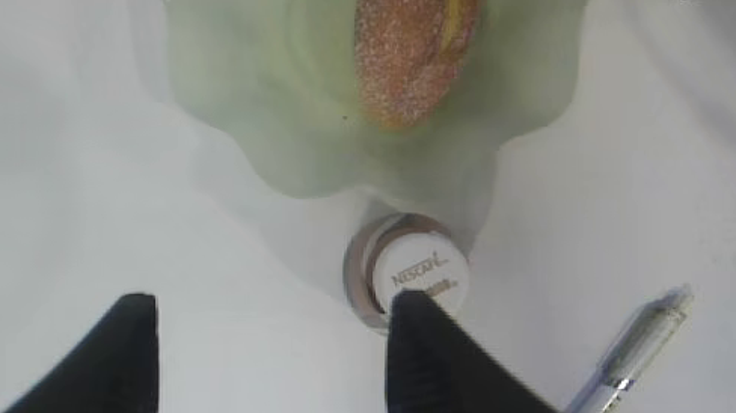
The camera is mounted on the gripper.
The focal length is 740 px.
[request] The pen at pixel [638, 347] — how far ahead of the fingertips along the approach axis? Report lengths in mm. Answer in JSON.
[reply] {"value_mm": 218}
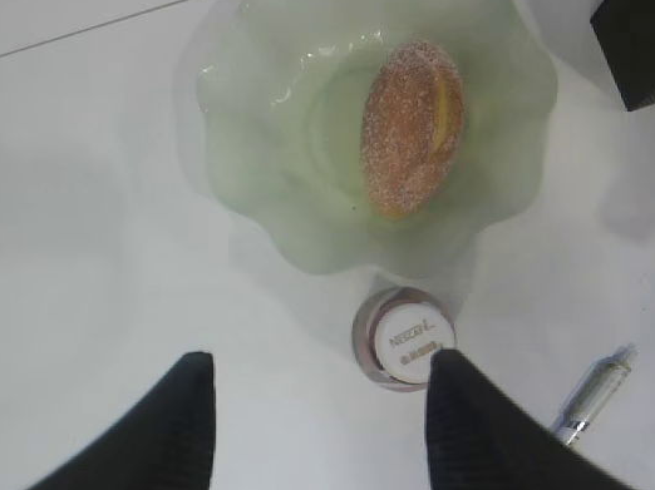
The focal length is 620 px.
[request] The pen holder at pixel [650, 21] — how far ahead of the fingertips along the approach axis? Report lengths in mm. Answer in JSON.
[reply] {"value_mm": 280}
